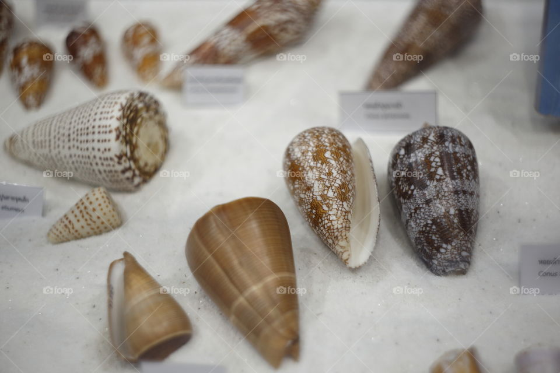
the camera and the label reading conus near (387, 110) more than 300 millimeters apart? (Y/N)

Y

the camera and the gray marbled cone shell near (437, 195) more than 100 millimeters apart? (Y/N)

Y

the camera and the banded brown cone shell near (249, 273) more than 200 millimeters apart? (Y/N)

Y

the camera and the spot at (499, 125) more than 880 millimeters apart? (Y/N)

N

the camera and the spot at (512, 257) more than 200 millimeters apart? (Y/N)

Y

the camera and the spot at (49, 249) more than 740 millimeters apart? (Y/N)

N

